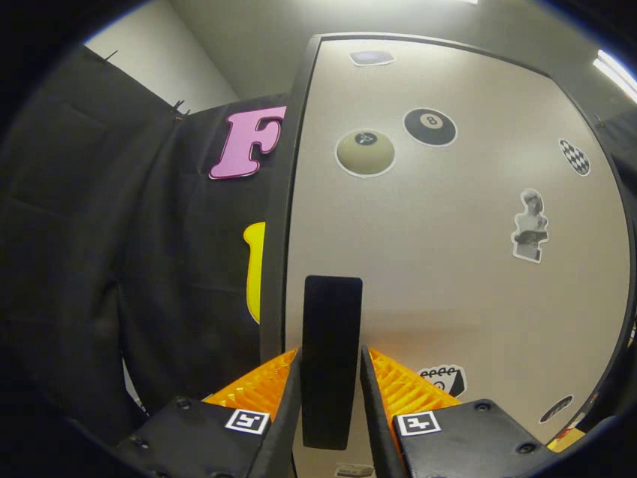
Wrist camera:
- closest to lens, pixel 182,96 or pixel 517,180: pixel 517,180
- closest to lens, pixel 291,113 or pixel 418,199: pixel 418,199
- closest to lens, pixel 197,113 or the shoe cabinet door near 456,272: the shoe cabinet door near 456,272
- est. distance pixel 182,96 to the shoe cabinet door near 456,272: 1925mm
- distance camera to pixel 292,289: 149mm
